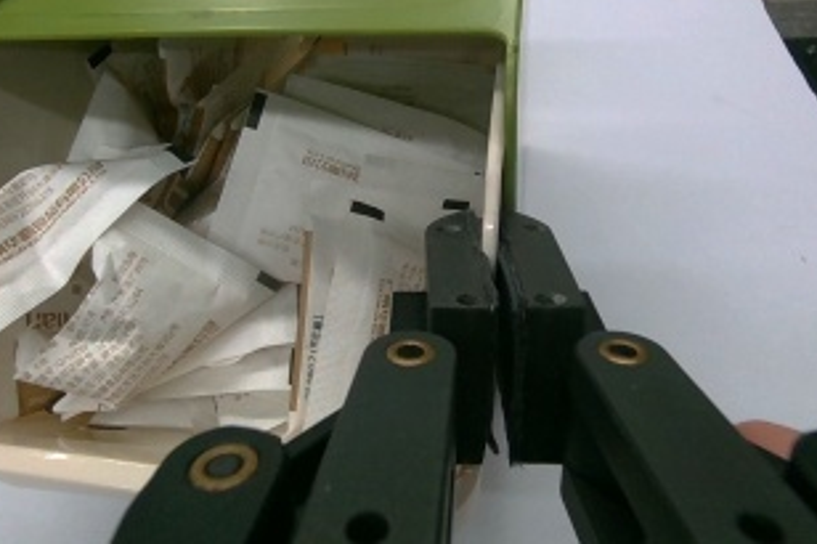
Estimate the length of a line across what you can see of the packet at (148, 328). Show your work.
Physical span ≈ 4.5 cm
Endpoints: (102, 406), (201, 240)
Span in pixels = √((201 − 102)² + (406 − 240)²) = 193 px
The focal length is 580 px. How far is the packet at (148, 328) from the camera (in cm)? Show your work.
Distance = focal length × physical span ÷ span in pixels = 580 × 4.5 ÷ 193 = 13.5 cm
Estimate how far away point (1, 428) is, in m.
0.141
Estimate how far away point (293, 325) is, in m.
0.149
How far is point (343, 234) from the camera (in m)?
0.146
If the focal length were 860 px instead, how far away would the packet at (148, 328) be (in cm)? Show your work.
Distance = focal length × physical span ÷ span in pixels = 860 × 4.5 ÷ 193 = 20.1 cm
